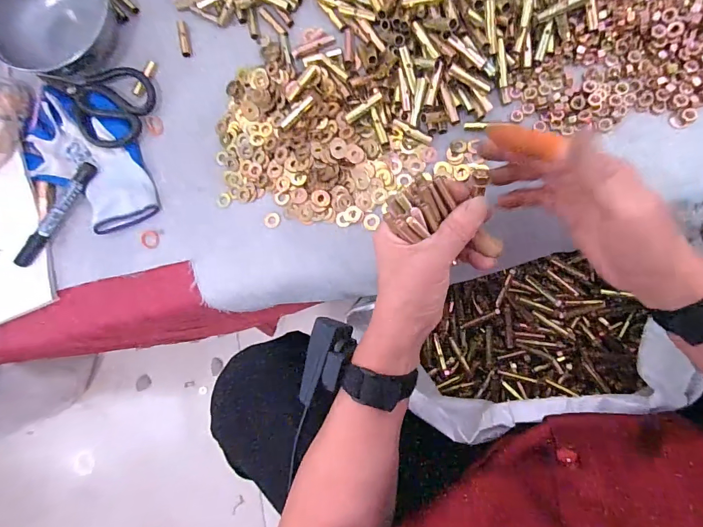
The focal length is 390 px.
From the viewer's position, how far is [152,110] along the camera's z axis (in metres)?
0.45

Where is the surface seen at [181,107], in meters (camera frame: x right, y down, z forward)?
(-0.187, -0.176, 0.452)

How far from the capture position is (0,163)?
467 millimetres

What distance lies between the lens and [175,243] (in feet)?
1.42

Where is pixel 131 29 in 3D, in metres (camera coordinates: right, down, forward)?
(-0.255, -0.276, 0.478)

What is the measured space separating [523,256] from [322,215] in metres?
0.21

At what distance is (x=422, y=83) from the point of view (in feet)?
1.19

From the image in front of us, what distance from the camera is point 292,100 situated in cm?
41.2

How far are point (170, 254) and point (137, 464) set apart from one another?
77.3 centimetres

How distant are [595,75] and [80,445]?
1234 mm

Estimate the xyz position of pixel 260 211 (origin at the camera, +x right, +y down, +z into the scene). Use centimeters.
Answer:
(-9.1, -5.4, 41.6)

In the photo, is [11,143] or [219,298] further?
[11,143]

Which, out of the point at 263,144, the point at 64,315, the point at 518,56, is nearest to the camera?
the point at 518,56

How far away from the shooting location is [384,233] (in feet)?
1.01

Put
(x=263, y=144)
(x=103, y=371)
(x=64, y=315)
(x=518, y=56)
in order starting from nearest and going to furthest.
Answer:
(x=518, y=56), (x=263, y=144), (x=64, y=315), (x=103, y=371)

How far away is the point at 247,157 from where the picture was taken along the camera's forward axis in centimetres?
42.2

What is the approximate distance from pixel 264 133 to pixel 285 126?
0.03m

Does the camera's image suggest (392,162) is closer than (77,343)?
Yes

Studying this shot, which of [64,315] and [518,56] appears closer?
[518,56]

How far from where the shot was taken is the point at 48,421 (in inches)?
38.38

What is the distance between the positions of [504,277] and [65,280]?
0.50 m

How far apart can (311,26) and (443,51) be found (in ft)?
0.53

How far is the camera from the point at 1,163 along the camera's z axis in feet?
1.53
